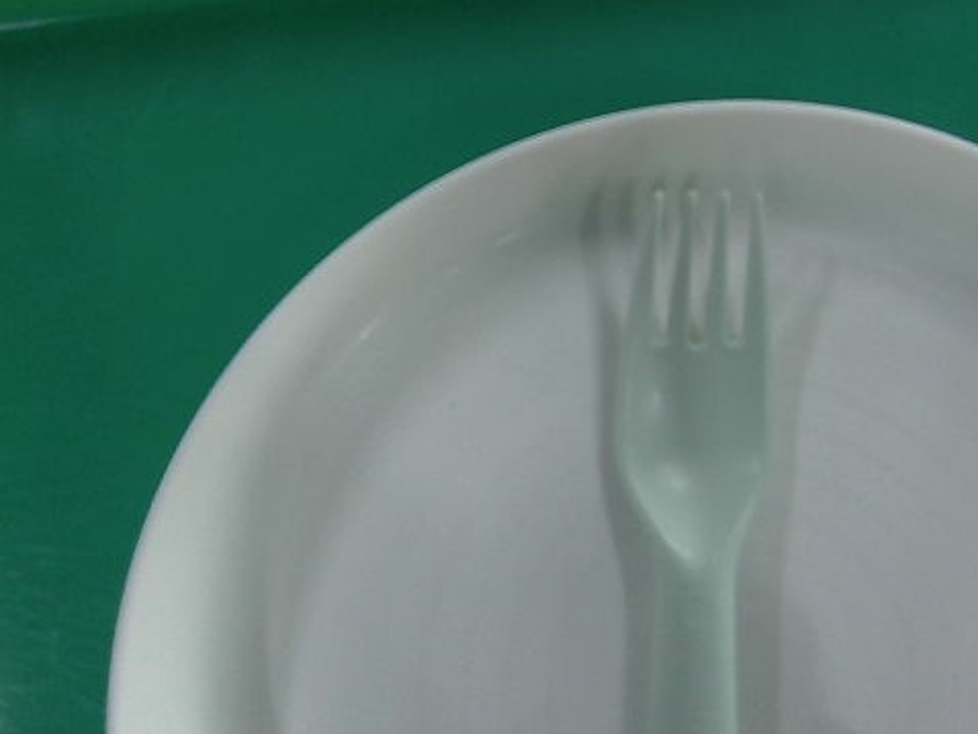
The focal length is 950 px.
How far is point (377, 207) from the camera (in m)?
0.161
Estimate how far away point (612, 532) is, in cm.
15.5
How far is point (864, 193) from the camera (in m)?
0.153
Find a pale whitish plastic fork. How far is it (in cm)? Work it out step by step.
Position in the image: (692, 362)
Edges: (630, 495), (759, 497)
Span in pixels = sqrt((759 - 630)**2 + (497 - 495)**2) = 129 px
Physical span ~ 2.1 cm
Depth = focal length * physical span / span in pixels = 950 * 2.1 / 129 = 15.5 cm
